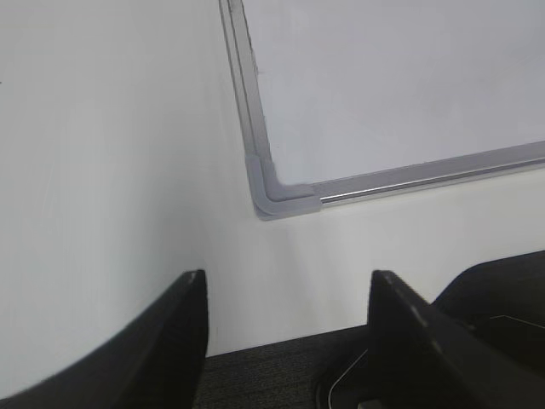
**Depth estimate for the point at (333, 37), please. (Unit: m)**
~0.338 meters

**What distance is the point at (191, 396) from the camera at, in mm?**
~105 millimeters

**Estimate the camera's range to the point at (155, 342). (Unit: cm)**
~8.1 centimeters

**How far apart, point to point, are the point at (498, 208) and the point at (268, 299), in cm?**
~17.8 centimeters

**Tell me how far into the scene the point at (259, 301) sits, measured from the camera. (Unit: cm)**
~29.6 centimeters

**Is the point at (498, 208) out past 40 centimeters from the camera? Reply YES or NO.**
NO

